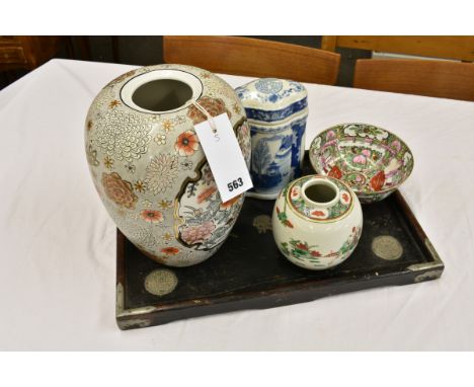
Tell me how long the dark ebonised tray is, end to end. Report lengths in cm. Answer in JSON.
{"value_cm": 38.8}
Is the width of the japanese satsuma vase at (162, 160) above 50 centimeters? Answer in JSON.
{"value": false}
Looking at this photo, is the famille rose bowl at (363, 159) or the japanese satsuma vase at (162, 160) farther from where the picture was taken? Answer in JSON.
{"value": "famille rose bowl"}
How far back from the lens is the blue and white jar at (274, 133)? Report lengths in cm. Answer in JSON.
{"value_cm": 88.3}
